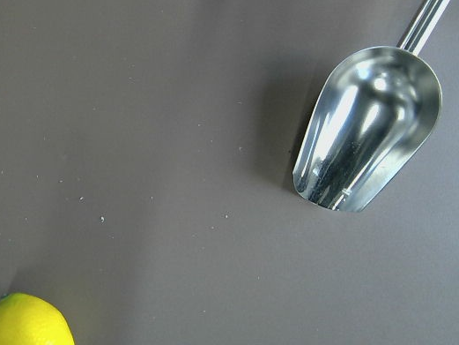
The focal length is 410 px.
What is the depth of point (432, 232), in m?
0.374
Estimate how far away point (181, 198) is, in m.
0.377
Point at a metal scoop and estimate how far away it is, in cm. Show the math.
Location: (366, 129)
Endpoints: (356, 52), (435, 124)
Size in the image = √((435 − 356)² + (124 − 52)²) = 107 px
Real size ≈ 8.9 cm
Distance from the camera = focal length × real size ÷ size in the image = 410 × 8.9 ÷ 107 = 34.1 cm
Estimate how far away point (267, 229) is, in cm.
37.5
